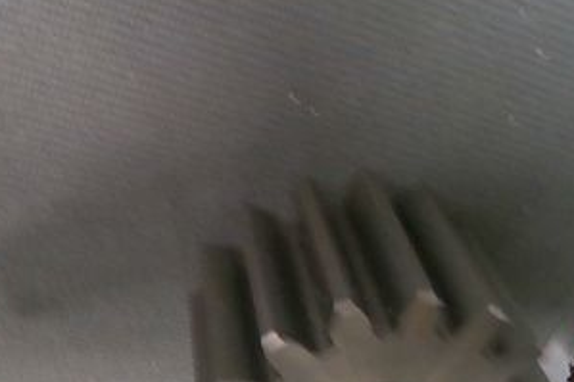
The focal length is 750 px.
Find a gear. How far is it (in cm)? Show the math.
Position in the image: (365, 361)
Edge pixels: (195, 362), (538, 340)
Size in the image = sqrt((538 - 195)^2 + (362 - 340)^2) = 344 px
Actual size ≈ 3.8 cm
Depth = focal length * actual size / size in the image = 750 * 3.8 / 344 = 8.3 cm
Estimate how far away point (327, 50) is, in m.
0.085
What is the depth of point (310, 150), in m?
0.092
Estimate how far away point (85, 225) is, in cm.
9.5
